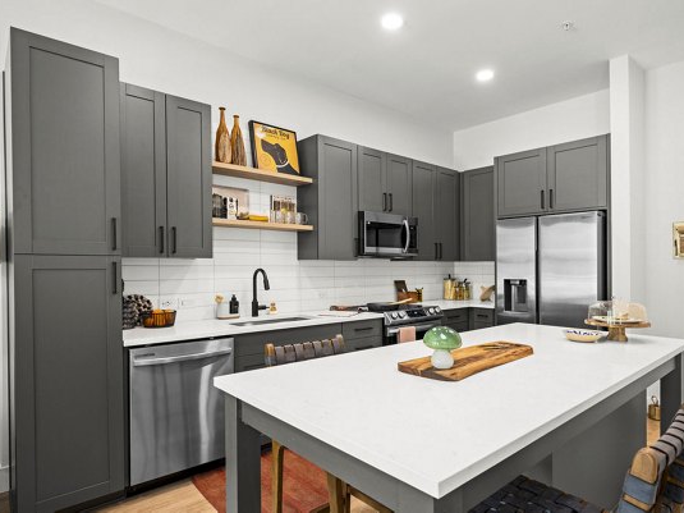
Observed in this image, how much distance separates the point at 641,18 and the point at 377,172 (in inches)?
91.0

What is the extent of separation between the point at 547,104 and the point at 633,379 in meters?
3.92

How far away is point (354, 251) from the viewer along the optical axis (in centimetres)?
414

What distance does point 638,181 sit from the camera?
3.82 meters

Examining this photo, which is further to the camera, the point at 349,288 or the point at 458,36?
the point at 349,288

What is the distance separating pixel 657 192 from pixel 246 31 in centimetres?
368

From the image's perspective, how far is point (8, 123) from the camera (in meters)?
2.32

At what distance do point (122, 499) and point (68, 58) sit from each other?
2.37 metres

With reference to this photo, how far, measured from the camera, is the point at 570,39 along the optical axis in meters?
3.37

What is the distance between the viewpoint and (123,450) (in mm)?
2502

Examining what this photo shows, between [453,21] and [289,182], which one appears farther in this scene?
[289,182]

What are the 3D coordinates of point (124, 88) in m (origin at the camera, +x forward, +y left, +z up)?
(2.80, 1.33, 1.02)

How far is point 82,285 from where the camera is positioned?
7.83 feet

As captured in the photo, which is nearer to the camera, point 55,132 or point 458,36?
point 55,132

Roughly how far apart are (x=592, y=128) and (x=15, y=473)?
16.9 feet

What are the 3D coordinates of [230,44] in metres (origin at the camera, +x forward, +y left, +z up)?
(3.54, 0.86, 1.65)

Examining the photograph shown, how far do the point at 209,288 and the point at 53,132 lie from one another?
152 centimetres

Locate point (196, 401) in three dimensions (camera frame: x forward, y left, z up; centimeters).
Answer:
(276, 88, -87)

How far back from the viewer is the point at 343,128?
177 inches

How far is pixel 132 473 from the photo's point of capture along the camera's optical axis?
2.52 m

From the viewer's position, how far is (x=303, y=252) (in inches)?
158

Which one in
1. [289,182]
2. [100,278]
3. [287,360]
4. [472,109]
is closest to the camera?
[287,360]

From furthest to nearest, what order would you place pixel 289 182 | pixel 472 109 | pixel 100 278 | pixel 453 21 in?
pixel 472 109 → pixel 289 182 → pixel 453 21 → pixel 100 278
